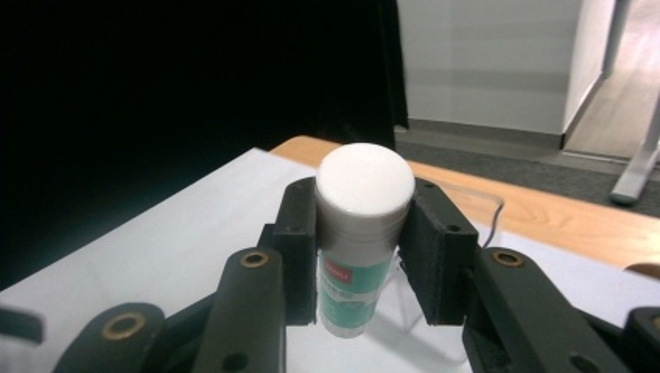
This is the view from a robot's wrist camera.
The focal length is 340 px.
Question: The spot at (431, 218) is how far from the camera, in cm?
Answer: 8.0cm

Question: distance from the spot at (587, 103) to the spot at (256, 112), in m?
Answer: 1.619m

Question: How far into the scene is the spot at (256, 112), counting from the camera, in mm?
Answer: 1117mm

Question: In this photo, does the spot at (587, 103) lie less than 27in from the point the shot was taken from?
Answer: no

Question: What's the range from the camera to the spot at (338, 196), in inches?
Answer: 3.4in

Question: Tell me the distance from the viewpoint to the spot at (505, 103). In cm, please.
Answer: 153.5cm

